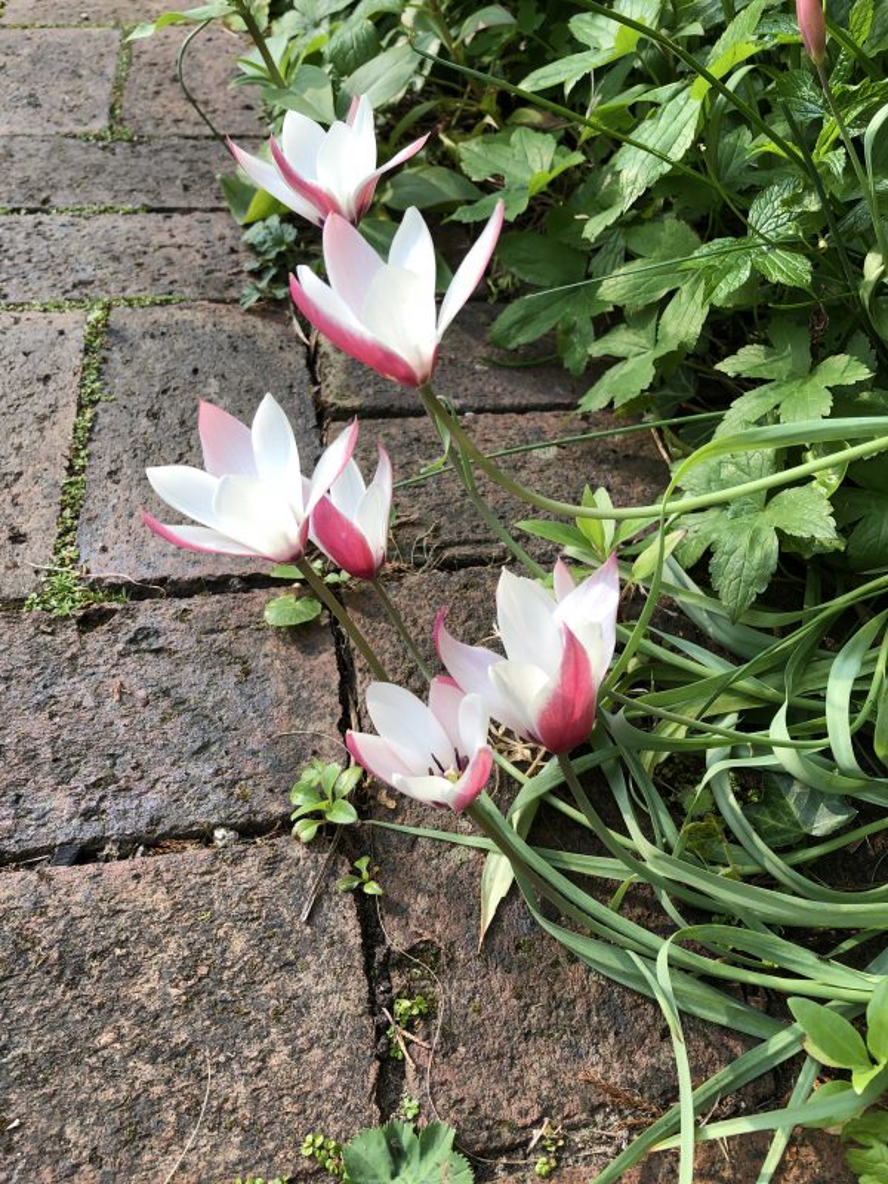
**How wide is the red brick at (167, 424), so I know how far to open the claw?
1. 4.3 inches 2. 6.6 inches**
1.

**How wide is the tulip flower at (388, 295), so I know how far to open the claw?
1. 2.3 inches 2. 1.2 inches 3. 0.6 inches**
1.

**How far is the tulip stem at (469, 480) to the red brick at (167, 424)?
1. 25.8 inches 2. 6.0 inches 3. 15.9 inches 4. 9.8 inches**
4.

